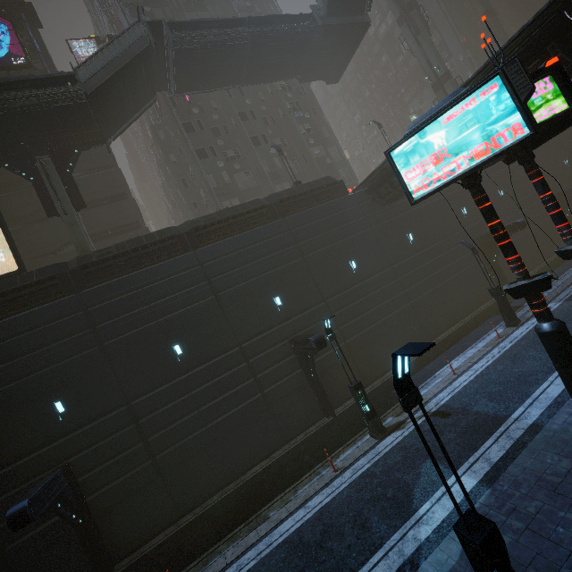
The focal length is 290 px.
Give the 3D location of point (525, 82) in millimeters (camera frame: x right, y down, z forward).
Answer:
(4582, -3882, 5461)

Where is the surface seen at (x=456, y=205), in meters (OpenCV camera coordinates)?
(14.26, -6.77, 23.95)

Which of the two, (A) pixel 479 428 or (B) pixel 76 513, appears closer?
(A) pixel 479 428

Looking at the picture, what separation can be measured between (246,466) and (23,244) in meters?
24.0

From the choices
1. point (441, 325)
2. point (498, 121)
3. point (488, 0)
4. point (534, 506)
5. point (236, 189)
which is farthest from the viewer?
point (488, 0)

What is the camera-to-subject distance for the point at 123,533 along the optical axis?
12875 millimetres

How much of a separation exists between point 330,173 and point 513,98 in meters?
28.4

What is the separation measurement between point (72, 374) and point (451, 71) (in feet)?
215

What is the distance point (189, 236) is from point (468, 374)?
16.4m

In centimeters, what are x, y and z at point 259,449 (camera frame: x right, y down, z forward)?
(-142, 876, 1535)

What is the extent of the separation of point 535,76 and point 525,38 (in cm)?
763

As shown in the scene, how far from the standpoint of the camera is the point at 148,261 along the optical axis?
15.9 meters

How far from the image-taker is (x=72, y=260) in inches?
598

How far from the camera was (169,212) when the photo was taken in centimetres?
4516

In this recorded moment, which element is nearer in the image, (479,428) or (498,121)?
(498,121)

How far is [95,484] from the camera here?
12.7 metres

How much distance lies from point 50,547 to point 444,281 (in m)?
26.4

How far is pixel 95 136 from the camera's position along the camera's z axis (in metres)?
19.3

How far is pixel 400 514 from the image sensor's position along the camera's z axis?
8367 millimetres

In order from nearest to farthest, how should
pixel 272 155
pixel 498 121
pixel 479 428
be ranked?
1. pixel 498 121
2. pixel 479 428
3. pixel 272 155

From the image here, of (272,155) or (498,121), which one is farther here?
(272,155)

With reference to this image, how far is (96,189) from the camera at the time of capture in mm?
25266

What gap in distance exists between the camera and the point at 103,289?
47.2ft
